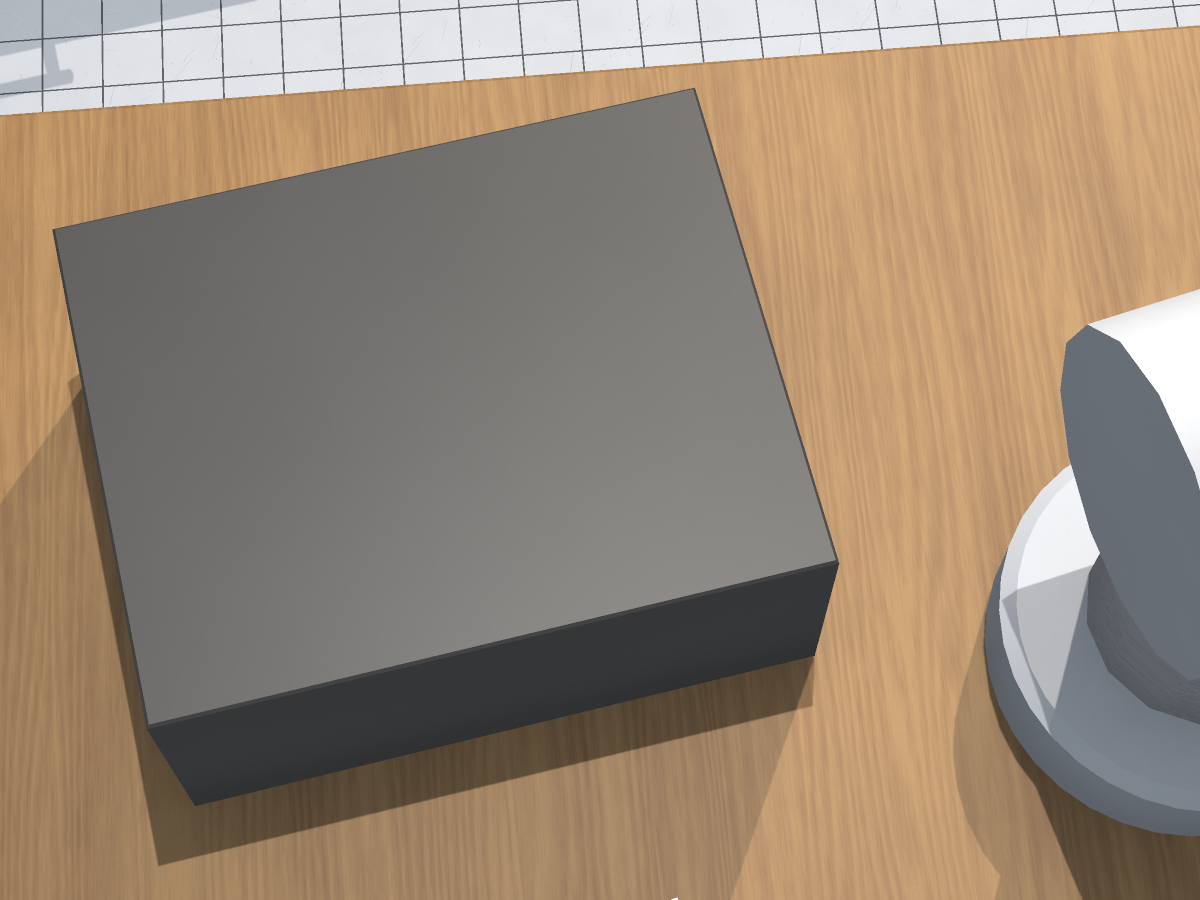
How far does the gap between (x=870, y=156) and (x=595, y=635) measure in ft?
0.667

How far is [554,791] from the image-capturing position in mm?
682

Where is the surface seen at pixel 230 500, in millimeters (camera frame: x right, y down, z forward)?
(-93, 13, 629)

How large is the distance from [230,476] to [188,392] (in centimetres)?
2.6

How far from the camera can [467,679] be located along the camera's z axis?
635mm

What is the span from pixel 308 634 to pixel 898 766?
6.82 inches

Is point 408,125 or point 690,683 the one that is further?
point 408,125

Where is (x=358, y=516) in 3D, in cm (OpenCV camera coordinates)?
(-6.1, 1.7, 62.7)

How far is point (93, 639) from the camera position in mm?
698

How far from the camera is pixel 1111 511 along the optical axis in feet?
1.869

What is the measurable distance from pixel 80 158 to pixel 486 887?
255 millimetres

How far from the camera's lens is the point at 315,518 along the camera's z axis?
627 millimetres

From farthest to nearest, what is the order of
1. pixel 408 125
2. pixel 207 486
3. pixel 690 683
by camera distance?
pixel 408 125 > pixel 690 683 > pixel 207 486

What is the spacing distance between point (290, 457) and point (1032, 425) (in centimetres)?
22.2

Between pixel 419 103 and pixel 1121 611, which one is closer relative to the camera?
pixel 1121 611

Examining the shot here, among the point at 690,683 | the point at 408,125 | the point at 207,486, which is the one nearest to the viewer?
the point at 207,486

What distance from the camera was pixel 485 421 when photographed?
2.089ft

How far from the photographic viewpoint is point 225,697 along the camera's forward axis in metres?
0.610

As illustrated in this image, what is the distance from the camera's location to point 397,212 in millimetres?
659

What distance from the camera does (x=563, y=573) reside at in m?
0.621

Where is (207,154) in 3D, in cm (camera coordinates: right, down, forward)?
(-11.9, -8.9, 75.5)

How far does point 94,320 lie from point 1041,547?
0.258 metres

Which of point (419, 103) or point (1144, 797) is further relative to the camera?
point (419, 103)
